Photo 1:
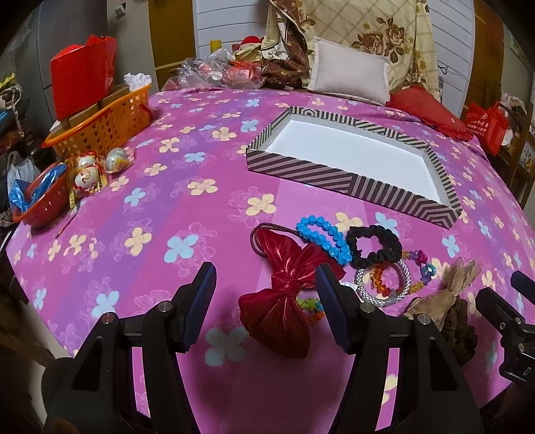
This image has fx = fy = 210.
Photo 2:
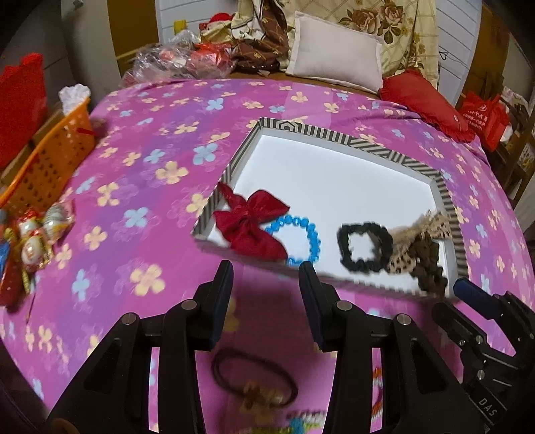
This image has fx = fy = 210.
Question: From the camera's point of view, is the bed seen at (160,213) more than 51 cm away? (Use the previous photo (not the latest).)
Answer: no

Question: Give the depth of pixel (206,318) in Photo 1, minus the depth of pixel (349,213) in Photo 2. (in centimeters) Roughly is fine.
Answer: -9 cm

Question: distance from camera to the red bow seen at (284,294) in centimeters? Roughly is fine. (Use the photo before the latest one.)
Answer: 14 cm

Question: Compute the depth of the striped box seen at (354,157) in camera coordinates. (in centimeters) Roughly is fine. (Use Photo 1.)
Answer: 33 cm

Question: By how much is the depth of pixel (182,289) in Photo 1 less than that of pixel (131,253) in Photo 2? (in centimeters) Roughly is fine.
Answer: 12 cm

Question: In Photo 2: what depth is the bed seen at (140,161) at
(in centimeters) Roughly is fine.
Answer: 30 cm

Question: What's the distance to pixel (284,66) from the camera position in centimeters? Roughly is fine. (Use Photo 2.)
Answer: 65 cm

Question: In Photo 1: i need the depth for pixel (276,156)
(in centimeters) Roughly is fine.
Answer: 26 cm

